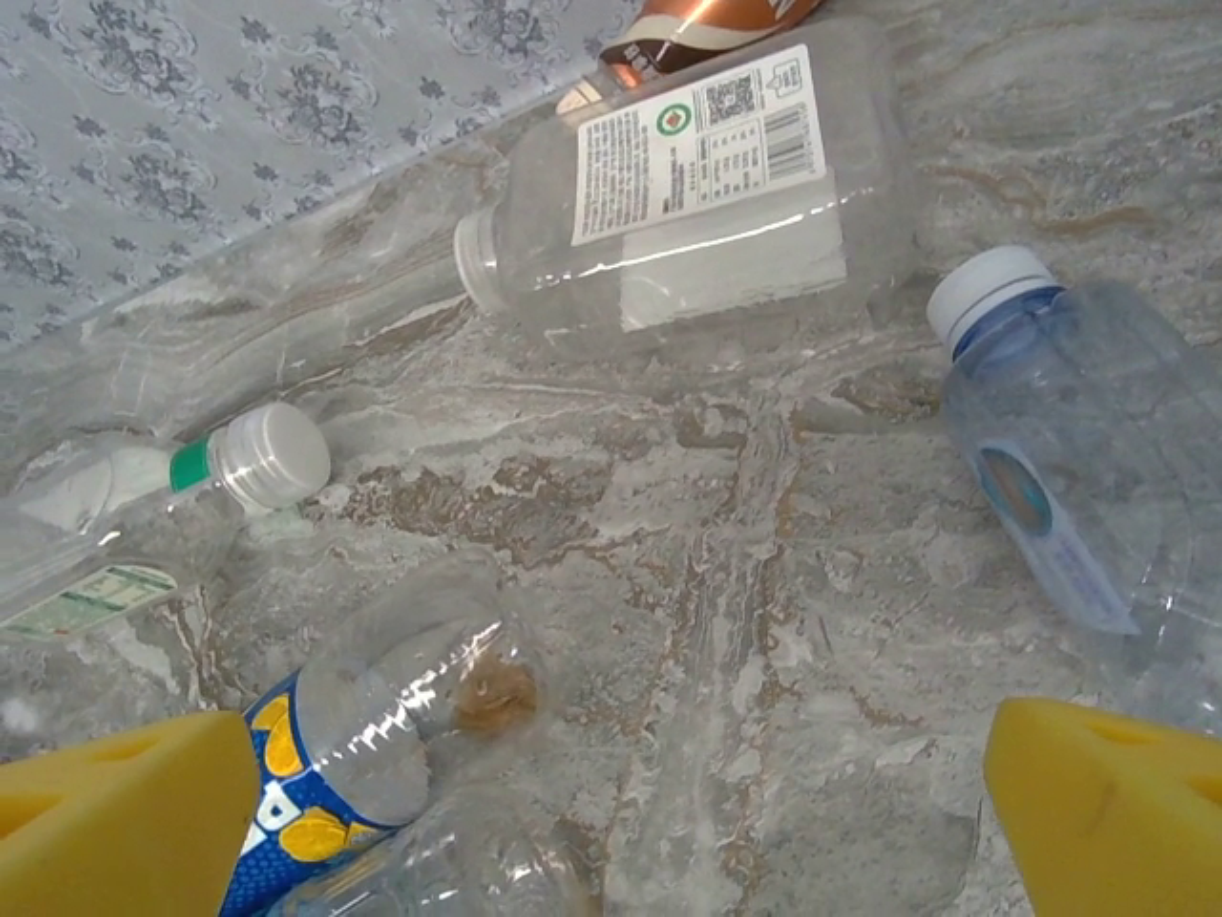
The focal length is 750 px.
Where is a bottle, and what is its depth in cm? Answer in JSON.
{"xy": [138, 516], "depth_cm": 29.1}
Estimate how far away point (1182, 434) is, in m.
0.201
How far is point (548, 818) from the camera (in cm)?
22.6
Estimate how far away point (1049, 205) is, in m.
0.245
